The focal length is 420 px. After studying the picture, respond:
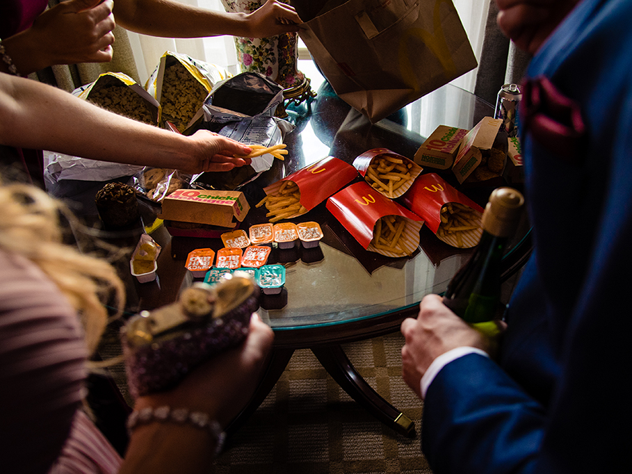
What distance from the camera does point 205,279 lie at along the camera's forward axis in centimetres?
105

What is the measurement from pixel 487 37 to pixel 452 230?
160cm

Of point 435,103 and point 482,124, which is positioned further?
point 435,103

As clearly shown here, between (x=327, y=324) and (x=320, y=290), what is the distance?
3.8 inches

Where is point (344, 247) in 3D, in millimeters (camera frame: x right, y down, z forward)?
(78, 30, 1156)

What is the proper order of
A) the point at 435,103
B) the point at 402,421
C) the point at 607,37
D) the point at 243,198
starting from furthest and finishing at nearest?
the point at 435,103, the point at 402,421, the point at 243,198, the point at 607,37

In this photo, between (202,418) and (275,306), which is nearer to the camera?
(202,418)

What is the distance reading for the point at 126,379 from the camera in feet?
6.09

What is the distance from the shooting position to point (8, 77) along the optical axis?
930mm

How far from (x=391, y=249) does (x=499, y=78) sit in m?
1.73

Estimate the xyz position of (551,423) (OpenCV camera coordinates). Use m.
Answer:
(0.25, 0.20, 0.44)

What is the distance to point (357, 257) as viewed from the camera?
112 centimetres

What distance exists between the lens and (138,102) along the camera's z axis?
60.8 inches

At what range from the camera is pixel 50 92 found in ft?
3.30

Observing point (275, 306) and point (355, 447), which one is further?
point (355, 447)

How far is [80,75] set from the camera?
8.19 ft

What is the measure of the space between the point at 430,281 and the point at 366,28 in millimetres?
889

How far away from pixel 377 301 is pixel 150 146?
77cm

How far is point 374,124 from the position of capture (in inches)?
67.5

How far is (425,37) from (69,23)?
3.72 feet

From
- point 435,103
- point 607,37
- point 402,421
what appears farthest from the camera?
point 435,103

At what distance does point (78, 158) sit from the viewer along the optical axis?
4.34 ft

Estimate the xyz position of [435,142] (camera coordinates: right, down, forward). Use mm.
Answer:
(391, -311, 1381)
